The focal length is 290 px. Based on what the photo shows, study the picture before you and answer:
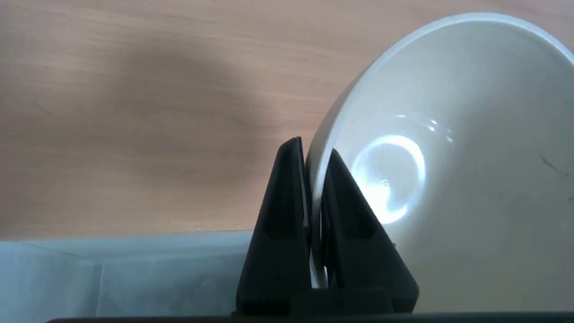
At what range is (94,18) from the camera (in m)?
0.295

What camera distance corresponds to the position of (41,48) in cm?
26.3

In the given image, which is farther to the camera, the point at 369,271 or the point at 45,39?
the point at 45,39

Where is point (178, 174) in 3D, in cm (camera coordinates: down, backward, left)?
(0.8, -25.8, 9.7)

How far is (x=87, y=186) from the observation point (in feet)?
0.752

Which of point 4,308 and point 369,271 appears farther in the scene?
point 4,308

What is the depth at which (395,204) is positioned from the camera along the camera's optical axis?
164 mm

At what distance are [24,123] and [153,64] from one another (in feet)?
0.400

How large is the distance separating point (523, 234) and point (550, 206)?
18mm

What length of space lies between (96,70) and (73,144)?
8.0cm

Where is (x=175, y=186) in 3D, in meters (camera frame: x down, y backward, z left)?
(0.018, -0.253, 0.097)

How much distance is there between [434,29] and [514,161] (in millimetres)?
93

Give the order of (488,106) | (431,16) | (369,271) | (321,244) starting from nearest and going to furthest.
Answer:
(369,271) < (321,244) < (488,106) < (431,16)

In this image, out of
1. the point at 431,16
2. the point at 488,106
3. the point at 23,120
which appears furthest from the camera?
the point at 431,16

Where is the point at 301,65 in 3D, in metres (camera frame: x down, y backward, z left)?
(-0.127, -0.370, -0.019)

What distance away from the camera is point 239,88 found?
321mm

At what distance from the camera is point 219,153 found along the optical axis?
0.280 meters

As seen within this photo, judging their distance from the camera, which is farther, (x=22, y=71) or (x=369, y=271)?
(x=22, y=71)

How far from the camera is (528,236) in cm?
14.5

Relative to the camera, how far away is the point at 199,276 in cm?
93.0

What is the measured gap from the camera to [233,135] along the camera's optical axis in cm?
29.4

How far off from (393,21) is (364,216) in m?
0.515
